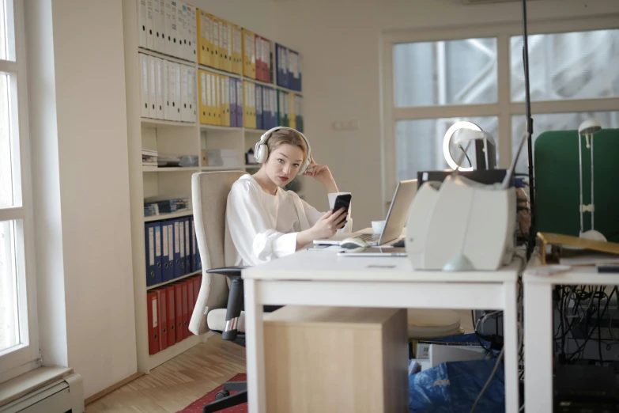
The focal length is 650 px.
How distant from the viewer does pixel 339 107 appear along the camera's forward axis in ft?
17.9

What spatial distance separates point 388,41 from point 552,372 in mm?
4104

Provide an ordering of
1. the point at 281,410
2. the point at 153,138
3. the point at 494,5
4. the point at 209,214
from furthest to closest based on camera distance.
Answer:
the point at 494,5
the point at 153,138
the point at 209,214
the point at 281,410

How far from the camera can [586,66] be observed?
17.0 feet

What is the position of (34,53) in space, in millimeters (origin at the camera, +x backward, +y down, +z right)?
(-2777, -649, -1168)

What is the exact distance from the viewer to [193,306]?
3.79 m

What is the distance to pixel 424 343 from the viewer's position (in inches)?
114

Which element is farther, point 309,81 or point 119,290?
point 309,81

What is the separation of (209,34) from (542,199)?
2559mm

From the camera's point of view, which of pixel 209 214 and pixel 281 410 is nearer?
pixel 281 410

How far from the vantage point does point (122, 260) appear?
10.5 ft

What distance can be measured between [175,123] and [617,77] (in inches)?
139

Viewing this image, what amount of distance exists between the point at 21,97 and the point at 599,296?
8.06ft

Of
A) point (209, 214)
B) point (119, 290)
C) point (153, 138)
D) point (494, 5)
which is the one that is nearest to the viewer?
point (209, 214)

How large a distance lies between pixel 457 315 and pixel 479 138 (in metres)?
1.45

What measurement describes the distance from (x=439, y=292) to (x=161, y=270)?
2262 millimetres

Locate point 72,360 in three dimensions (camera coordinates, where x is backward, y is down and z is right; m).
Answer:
(-2.86, 0.67, -1.04)

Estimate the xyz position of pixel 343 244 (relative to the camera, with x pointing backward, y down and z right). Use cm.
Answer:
(-204, 12, 11)

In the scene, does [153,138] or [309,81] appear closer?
[153,138]

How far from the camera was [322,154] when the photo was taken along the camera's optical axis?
18.2ft

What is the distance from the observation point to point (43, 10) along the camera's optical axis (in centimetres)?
276

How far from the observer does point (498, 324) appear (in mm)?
2977

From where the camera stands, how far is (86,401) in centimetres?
294
